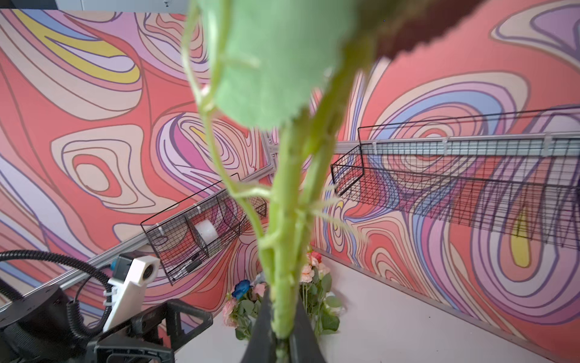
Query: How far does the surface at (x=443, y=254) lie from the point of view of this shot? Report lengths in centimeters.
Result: 55.9
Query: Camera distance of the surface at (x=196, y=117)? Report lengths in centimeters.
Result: 71.1
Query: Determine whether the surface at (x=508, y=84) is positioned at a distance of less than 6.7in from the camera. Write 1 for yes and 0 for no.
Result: 0
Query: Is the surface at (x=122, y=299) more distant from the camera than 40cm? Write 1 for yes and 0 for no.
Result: 0
